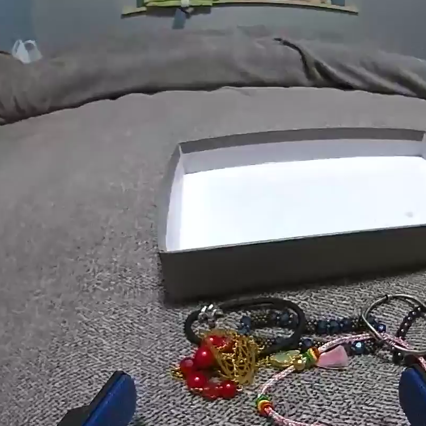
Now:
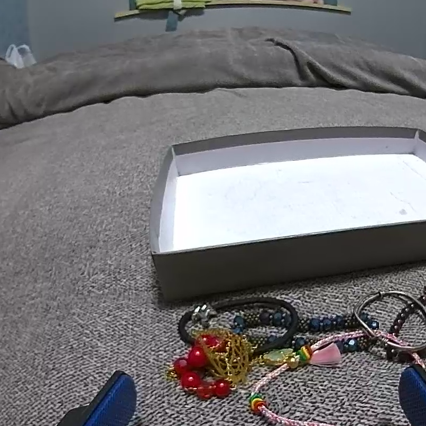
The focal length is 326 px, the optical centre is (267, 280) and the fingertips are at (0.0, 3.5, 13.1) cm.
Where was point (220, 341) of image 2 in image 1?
[227, 342]
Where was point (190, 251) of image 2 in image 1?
[197, 251]
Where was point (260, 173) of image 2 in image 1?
[268, 173]
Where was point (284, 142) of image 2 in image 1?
[291, 142]
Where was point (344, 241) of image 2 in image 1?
[352, 243]
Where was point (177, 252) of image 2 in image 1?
[184, 251]
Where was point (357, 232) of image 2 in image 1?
[365, 234]
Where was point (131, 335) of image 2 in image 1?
[136, 333]
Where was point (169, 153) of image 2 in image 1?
[176, 151]
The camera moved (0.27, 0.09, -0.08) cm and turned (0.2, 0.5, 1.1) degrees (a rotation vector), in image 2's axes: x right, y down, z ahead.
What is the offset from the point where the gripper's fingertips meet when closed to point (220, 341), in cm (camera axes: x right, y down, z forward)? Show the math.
Match in image 1: (227, 342)
Lens distortion: small
Without the rotation = (227, 342) rotated by (-0.2, -0.5, -1.1) degrees = (225, 344)
Shift in x = 225 − 220 = 5 px, too small to triangulate
Depth ≈ 15.1 cm
Right of the camera = (x − centre x) × depth ÷ focal length = (220 − 267) × 15.1 ÷ 326 = -2.2 cm
Down from the camera = (y − centre y) × depth ÷ focal length = (341 − 280) × 15.1 ÷ 326 = 2.8 cm
Offset = (right, down, depth) − fingertips = (-2.2, 2.8, 15.1) − (0.0, 3.5, 13.1) = (-2.2, -0.7, 2.0) cm
Between the fingers? no
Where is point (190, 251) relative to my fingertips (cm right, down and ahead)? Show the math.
Match in image 1: (197, 251)
Lens distortion: small
Without the rotation = (197, 251) rotated by (-0.2, -0.5, -1.1) degrees = (194, 253)
Shift in x = 194 − 190 = 4 px, too small to triangulate
Depth ≈ 16.7 cm
Right of the camera = (x − centre x) × depth ÷ focal length = (190 − 267) × 16.7 ÷ 326 = -3.9 cm
Down from the camera = (y − centre y) × depth ÷ focal length = (251 − 280) × 16.7 ÷ 326 = -1.5 cm
Offset = (right, down, depth) − fingertips = (-3.9, -1.5, 16.7) − (0.0, 3.5, 13.1) = (-3.9, -5.0, 3.6) cm
Between the fingers? no
